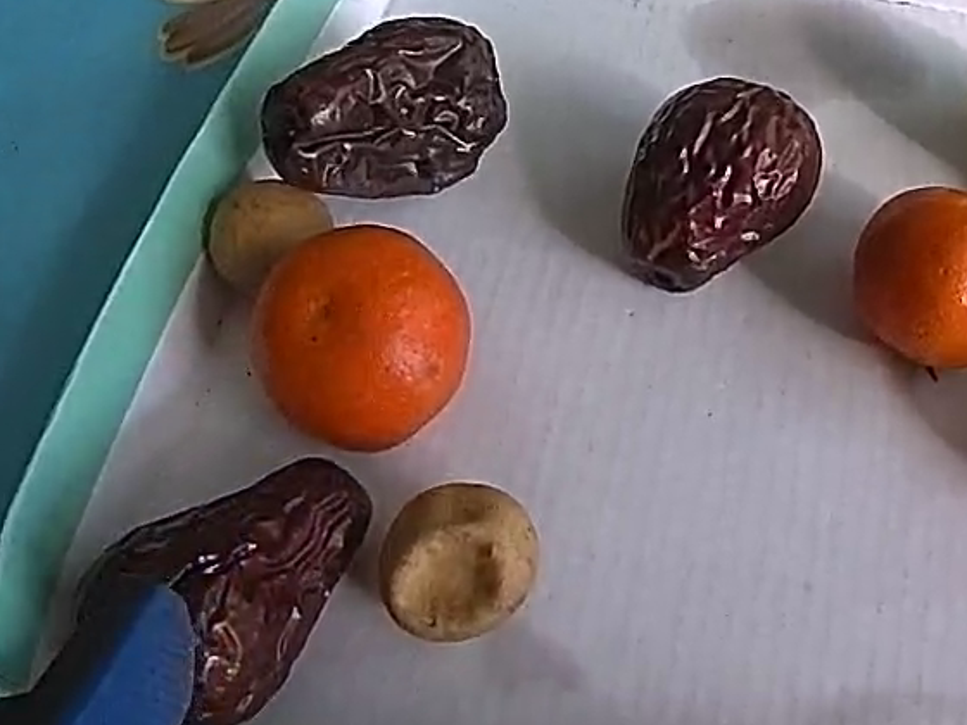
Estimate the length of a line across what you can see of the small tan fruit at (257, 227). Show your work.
Actual size ≈ 2.3 cm
Edges: (211, 265), (302, 190)
Apparent size = √((302 − 211)² + (265 − 190)²) = 118 px
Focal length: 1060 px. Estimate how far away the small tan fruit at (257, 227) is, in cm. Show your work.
Distance = focal length × actual size / apparent size = 1060 × 2.3 / 118 = 20.7 cm
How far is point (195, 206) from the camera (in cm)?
20.2
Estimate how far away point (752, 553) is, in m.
0.179
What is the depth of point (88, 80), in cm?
26.5
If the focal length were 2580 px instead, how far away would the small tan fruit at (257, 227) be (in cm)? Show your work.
Distance = focal length × actual size / apparent size = 2580 × 2.3 / 118 = 50.3 cm
